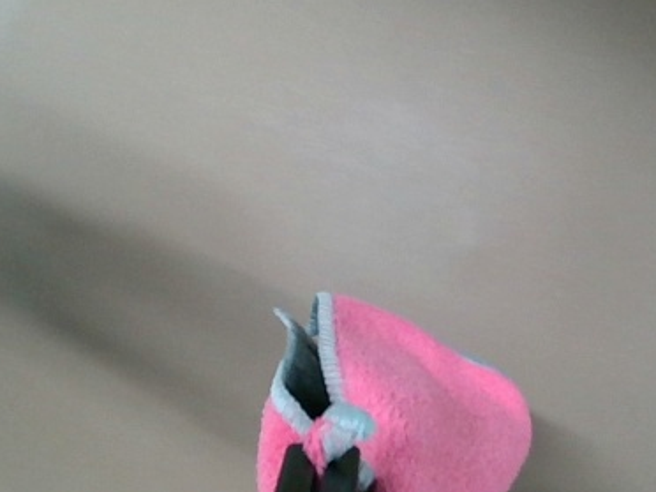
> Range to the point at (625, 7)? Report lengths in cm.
50.2 centimetres
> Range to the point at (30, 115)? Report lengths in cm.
61.5 centimetres
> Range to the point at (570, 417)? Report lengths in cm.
48.7 centimetres
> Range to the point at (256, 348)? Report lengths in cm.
54.8 centimetres
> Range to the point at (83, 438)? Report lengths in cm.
57.5 centimetres
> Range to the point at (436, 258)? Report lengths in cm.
52.0 centimetres
